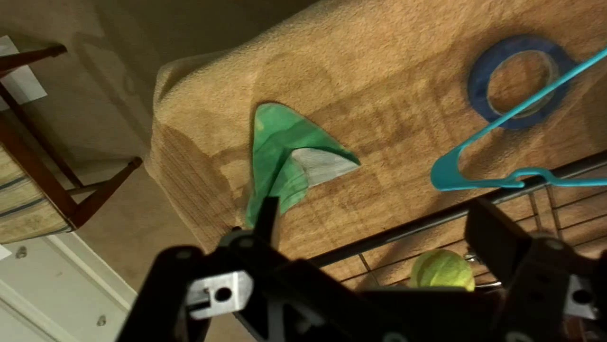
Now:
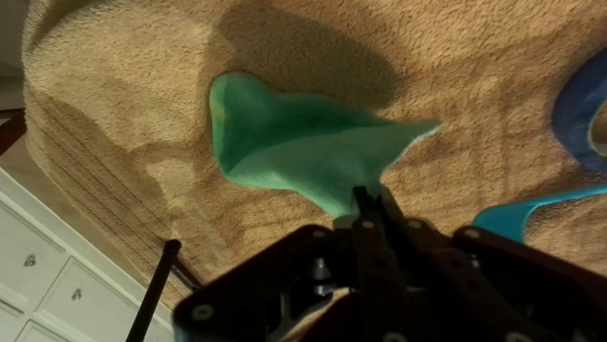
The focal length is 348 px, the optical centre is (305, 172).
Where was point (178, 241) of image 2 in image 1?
[240, 227]
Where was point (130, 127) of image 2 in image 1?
[211, 140]
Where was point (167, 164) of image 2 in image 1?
[232, 164]
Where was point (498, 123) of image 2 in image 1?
[436, 108]
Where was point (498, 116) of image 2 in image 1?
[434, 103]
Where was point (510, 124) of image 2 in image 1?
[444, 107]
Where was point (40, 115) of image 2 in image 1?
[161, 139]
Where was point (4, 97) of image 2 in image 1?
[90, 177]
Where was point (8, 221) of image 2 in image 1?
[85, 284]
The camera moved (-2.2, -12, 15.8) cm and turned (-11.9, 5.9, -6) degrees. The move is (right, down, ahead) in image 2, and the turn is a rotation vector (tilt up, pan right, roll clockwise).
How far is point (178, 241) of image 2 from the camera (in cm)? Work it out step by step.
In image 1: (240, 227)
Lens distortion: small
With the camera's turn undone = (240, 227) rotated by (11.9, -5.9, 6) degrees = (201, 146)
Parallax in y = 146 - 241 = -95 px
Pixels from centre = 146 - 172 = -26 px
Depth = (focal length × move down - pixels from centre × move ahead) / parallax = (348 × (-12) - (-26) × 15.8) / (-95) = (-4176 - (-410.8)) / (-95) = -3765.2 / (-95) = 39.6 cm
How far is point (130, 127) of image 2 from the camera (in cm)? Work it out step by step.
In image 1: (211, 140)
Lens distortion: small
With the camera's turn undone = (211, 140) rotated by (11.9, -5.9, 6) degrees = (174, 49)
Parallax in y = 49 - 127 = -78 px
Pixels from centre = 49 - 172 = -123 px
Depth = (focal length × move down - pixels from centre × move ahead) / parallax = (348 × (-12) - (-123) × 15.8) / (-78) = (-4176 - (-1943.4)) / (-78) = -2232.6 / (-78) = 28.6 cm
